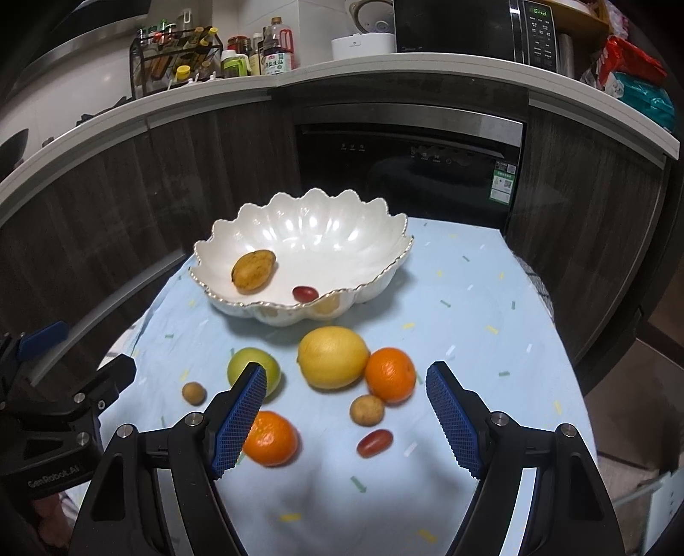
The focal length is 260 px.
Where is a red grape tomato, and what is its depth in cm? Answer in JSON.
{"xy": [305, 293], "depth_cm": 29.5}
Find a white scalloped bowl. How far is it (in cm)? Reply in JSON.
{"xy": [334, 231], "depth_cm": 40.9}
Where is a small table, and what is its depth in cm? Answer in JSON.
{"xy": [491, 299], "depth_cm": 29.7}
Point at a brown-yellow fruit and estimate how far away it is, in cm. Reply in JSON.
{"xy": [252, 271], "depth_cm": 30.2}
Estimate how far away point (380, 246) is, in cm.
35.9
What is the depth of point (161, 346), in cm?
25.9
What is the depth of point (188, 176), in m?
0.492
